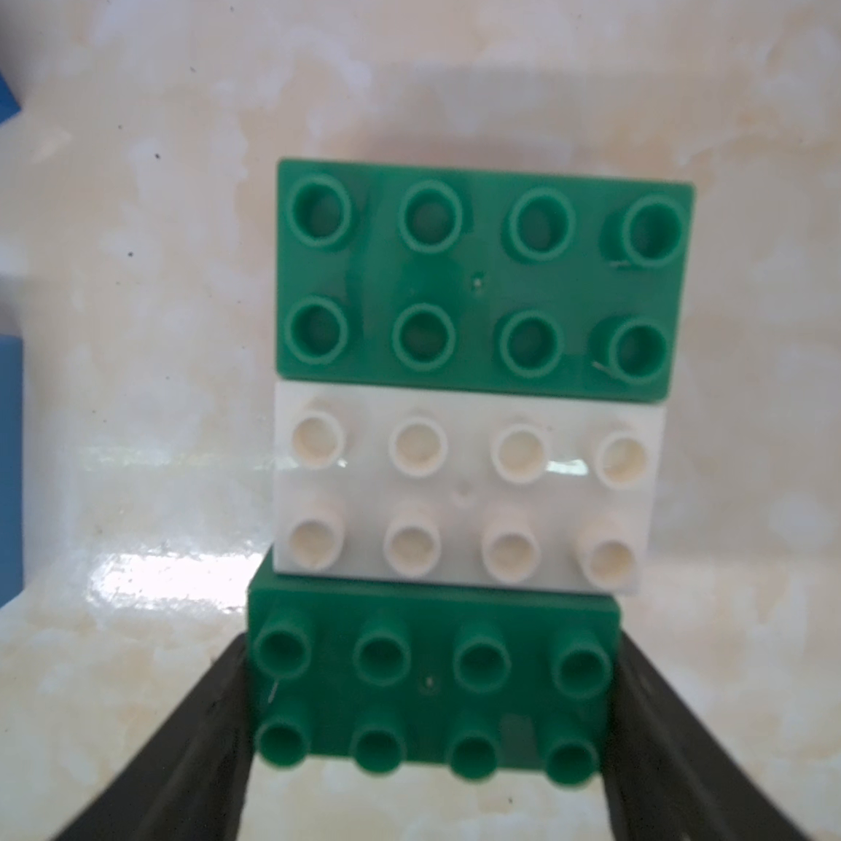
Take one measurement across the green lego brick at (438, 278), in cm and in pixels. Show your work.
True size ≈ 6.1 cm
Opposite edges: (277, 269), (680, 293)
Size in pixels = √((680 - 277)² + (293 - 269)²) = 404 px
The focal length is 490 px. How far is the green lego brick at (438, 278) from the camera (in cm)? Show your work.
Distance = focal length × true size / size in pixels = 490 × 6.1 / 404 = 7.4 cm
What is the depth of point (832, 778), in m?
0.135
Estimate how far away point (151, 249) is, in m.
0.114
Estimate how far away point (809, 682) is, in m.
0.130
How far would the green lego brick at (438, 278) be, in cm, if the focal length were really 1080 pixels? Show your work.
Distance = focal length × true size / size in pixels = 1080 × 6.1 / 404 = 16.3 cm
